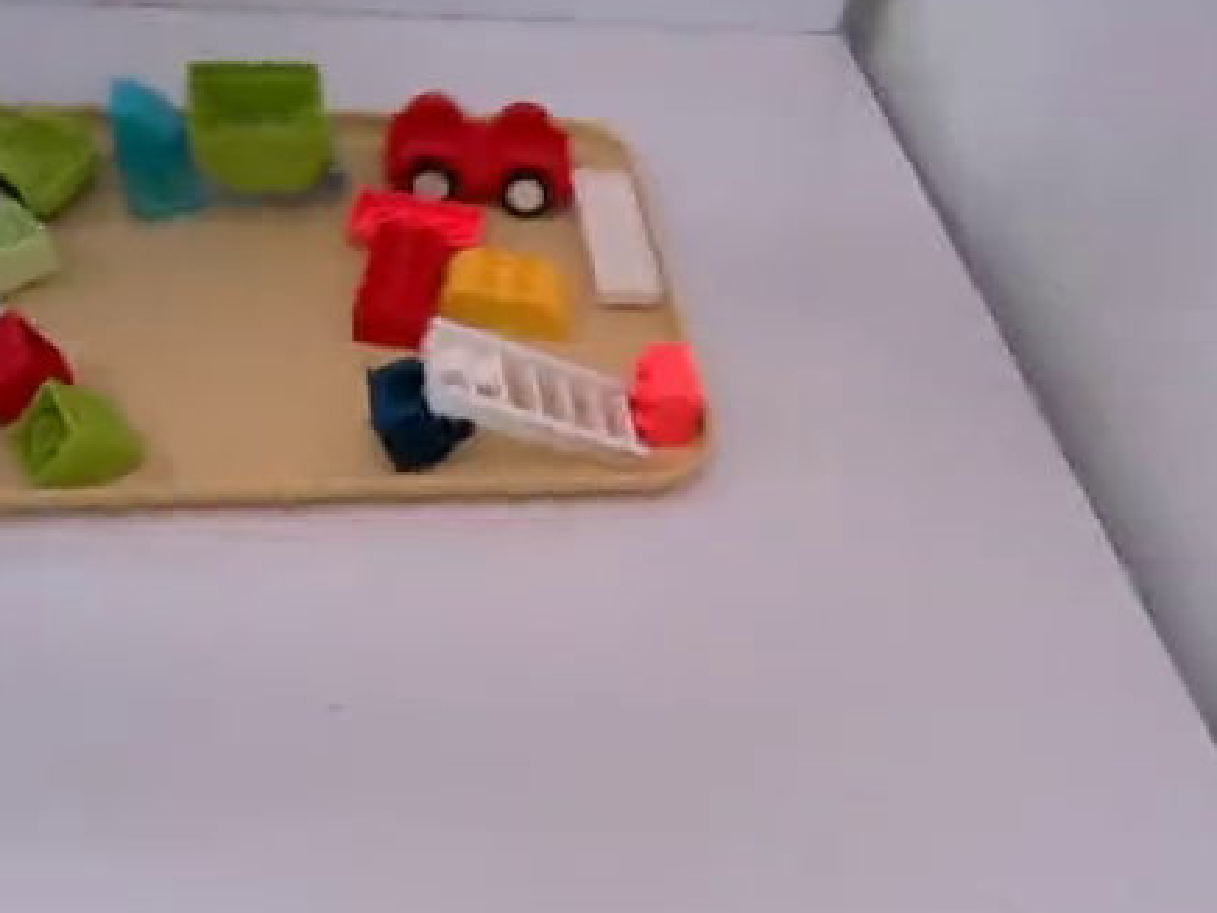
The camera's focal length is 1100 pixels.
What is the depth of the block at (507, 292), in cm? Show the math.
Physical span ≈ 5.8 cm
Edges: (444, 280), (567, 304)
Span in the image = √((567 − 444)² + (304 − 280)²) = 125 px
Distance from the camera = focal length × physical span / span in the image = 1100 × 5.8 / 125 = 51.0 cm
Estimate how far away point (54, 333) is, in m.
0.479
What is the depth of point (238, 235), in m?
0.531
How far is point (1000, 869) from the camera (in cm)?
39.2
